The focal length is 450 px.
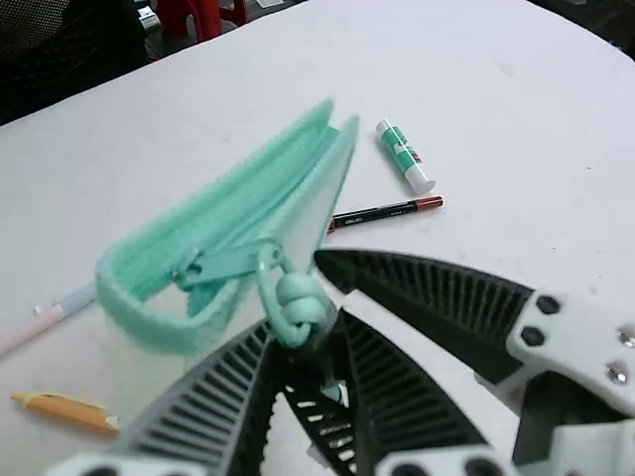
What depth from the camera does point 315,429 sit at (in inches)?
4.54

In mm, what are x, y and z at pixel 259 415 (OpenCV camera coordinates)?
(-12, 36, 96)

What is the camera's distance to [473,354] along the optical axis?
0.396 ft

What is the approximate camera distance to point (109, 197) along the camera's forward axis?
0.393 m

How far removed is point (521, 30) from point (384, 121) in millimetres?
237

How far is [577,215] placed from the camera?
0.380 m

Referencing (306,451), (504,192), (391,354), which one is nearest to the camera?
(391,354)

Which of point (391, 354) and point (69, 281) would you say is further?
point (69, 281)

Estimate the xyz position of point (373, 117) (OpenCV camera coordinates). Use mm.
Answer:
(55, -126, 445)

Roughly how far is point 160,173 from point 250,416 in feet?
1.165

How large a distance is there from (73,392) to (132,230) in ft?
0.432

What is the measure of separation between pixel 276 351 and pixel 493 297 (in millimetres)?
61

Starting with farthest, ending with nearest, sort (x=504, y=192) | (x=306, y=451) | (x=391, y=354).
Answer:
(x=504, y=192)
(x=306, y=451)
(x=391, y=354)

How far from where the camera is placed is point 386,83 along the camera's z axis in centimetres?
47.1

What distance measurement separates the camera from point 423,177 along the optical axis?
381 millimetres

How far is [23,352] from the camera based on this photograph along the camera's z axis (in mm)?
322

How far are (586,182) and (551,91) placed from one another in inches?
4.72

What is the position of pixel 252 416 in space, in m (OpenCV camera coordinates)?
(-0.013, 0.035, 0.092)

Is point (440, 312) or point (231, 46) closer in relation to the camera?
point (440, 312)

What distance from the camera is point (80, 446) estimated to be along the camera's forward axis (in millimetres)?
289

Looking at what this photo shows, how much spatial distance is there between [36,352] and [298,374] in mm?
281

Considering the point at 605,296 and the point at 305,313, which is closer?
the point at 305,313

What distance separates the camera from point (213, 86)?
0.468 metres
